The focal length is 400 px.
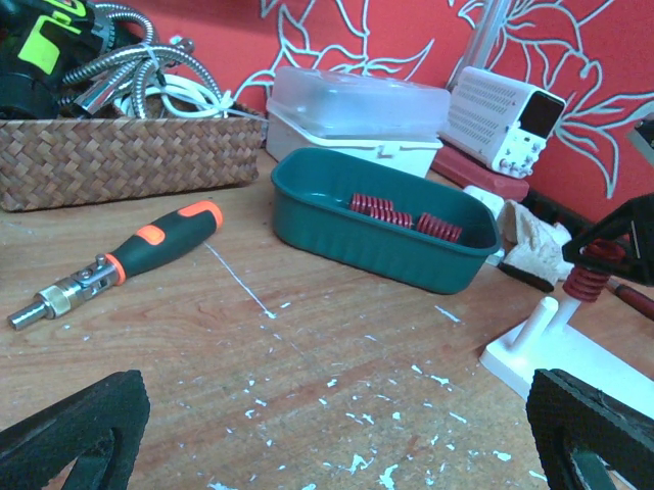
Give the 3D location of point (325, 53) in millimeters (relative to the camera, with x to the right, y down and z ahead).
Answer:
(-14, -327, 661)

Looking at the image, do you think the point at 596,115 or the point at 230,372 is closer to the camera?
the point at 230,372

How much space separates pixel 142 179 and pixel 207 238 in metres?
0.09

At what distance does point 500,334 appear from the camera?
0.38m

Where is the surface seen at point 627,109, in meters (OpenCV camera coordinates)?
(0.473, -0.226, 0.634)

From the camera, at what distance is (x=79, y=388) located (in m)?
0.23

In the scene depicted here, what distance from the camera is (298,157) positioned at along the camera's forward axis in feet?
1.57

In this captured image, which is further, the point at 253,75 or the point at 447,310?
the point at 253,75

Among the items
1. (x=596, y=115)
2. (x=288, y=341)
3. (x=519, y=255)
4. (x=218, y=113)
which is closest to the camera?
(x=288, y=341)

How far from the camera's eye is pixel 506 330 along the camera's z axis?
0.39 m

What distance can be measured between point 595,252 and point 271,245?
11.55 inches

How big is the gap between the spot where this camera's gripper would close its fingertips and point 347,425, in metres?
0.18

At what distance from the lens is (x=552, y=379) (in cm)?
8.4

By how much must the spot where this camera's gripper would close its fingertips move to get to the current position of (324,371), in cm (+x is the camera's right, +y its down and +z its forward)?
(-0.8, 5.5, 19.5)

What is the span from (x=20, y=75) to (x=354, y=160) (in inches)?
13.35

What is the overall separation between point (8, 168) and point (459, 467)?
0.41m

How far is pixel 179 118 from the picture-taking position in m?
0.40

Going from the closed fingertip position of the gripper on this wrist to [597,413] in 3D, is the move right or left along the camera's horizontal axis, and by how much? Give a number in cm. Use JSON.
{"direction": "right", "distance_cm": 4.6}

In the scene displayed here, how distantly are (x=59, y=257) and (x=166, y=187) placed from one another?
13.5cm

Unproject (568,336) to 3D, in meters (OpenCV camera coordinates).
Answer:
(0.222, 0.082, 0.373)

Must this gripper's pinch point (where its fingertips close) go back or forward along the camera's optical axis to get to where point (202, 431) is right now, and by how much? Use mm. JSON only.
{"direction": "forward", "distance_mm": 135}

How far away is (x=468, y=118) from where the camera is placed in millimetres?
743

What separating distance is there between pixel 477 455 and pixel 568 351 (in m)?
0.15

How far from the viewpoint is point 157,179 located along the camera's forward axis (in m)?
0.42

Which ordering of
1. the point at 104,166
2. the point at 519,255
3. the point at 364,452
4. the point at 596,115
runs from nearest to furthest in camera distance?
the point at 364,452 → the point at 104,166 → the point at 519,255 → the point at 596,115

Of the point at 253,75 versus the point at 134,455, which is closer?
the point at 134,455

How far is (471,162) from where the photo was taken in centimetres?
71.7
